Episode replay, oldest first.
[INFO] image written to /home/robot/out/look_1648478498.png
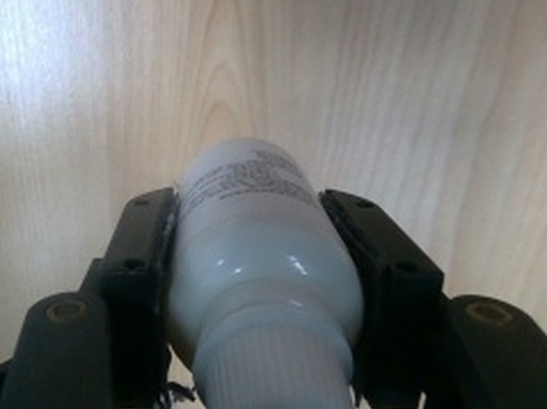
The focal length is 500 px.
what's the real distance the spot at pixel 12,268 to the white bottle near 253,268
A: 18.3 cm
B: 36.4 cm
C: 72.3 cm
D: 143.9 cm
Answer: A
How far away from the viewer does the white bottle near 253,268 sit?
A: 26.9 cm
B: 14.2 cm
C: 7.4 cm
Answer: C
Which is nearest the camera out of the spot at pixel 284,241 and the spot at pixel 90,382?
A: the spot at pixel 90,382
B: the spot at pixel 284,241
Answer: A
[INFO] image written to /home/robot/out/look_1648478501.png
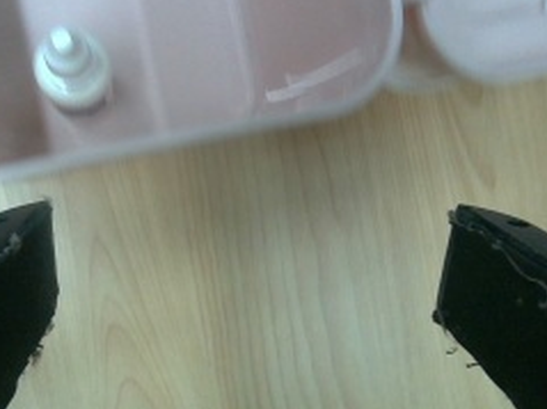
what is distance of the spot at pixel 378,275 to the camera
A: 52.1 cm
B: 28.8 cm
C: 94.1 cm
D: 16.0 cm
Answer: B
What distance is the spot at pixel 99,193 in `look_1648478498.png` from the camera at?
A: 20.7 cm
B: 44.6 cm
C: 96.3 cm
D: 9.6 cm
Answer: A
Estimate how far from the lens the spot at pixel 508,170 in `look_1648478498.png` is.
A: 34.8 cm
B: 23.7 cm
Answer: B
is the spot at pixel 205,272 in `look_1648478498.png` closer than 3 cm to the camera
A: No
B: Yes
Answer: A
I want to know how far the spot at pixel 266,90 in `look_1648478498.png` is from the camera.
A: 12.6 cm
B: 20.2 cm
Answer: B
